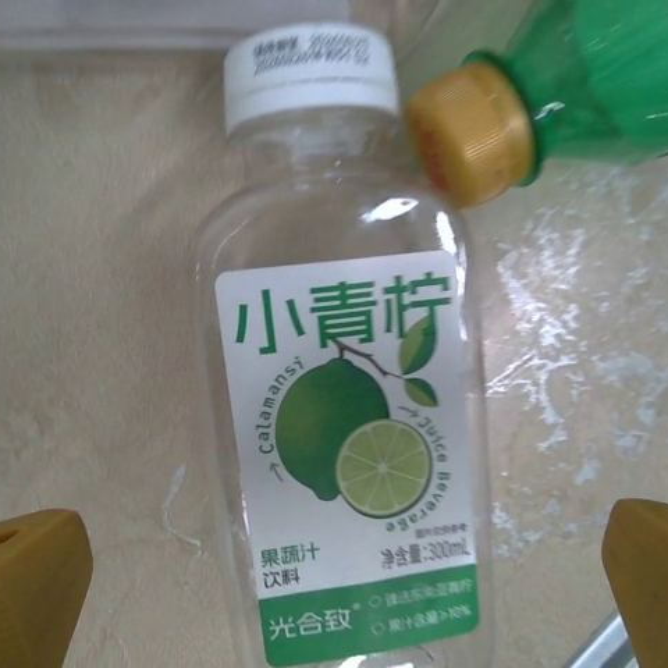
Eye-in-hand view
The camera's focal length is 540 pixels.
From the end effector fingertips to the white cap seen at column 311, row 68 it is 3.5 in.
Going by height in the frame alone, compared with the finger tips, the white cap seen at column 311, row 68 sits higher.
